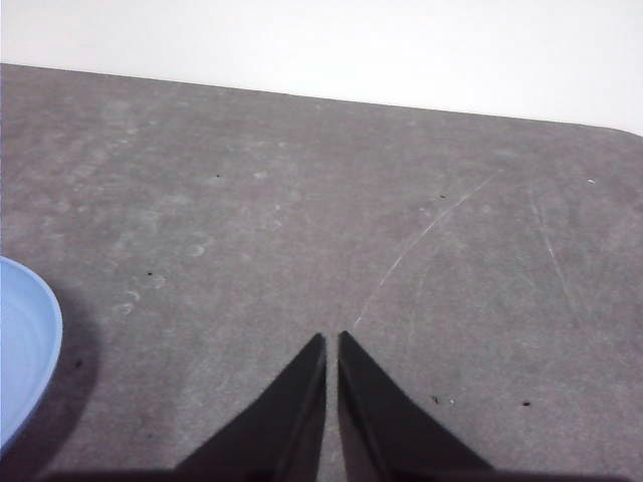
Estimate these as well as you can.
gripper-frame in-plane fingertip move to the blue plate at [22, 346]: left by 0.171m; down by 0.075m
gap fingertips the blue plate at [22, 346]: 0.217m
